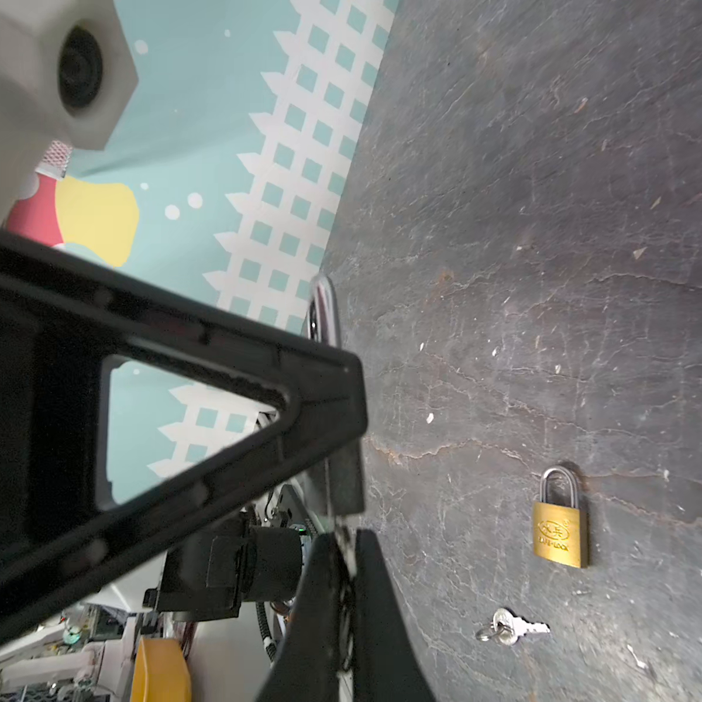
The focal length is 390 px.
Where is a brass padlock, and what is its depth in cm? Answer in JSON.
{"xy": [557, 522], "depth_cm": 19.2}
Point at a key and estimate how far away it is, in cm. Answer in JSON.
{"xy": [510, 627], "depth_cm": 21.0}
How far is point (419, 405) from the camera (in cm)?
32.1
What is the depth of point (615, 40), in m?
0.24
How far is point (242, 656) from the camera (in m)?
0.49
